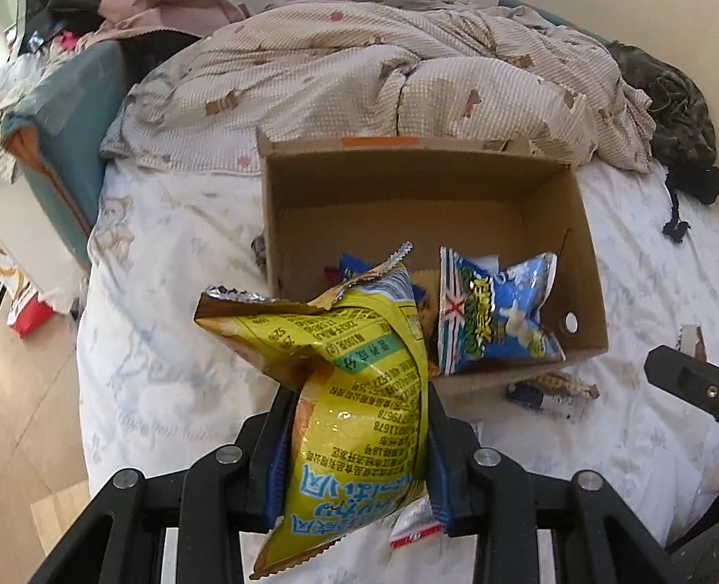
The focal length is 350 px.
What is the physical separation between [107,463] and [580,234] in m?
0.499

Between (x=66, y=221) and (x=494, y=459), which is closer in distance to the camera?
(x=494, y=459)

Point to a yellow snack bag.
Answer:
[349,409]

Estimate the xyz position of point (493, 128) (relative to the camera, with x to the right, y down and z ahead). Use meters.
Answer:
(0.193, -0.236, 0.447)

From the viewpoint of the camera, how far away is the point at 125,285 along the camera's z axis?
0.360 meters

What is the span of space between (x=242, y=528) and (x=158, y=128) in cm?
68.9

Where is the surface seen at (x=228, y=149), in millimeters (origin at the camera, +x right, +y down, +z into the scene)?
(-209, -230, 507)

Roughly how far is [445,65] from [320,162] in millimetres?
365

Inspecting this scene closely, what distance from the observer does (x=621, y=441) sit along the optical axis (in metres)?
0.272

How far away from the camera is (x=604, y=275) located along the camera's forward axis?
38.9cm

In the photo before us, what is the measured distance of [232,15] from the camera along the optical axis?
0.773 metres

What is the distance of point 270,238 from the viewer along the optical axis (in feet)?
0.771

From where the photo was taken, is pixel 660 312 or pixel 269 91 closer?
pixel 660 312

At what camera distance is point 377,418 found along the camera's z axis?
77 millimetres

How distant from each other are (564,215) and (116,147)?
679 mm

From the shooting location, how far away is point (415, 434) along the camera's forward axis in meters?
0.083

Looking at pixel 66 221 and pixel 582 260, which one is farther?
pixel 66 221

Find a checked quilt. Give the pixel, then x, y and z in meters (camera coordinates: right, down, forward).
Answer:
(412,81), at (0.082, -0.322, 0.470)

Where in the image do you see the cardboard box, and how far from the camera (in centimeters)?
[590,288], 27.9 centimeters

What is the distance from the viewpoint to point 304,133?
500 millimetres
